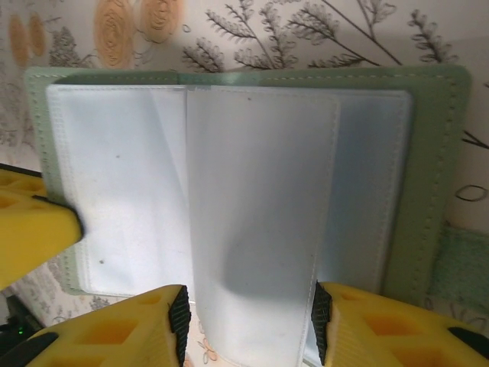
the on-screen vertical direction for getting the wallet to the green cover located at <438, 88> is up
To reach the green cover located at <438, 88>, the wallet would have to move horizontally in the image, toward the right.
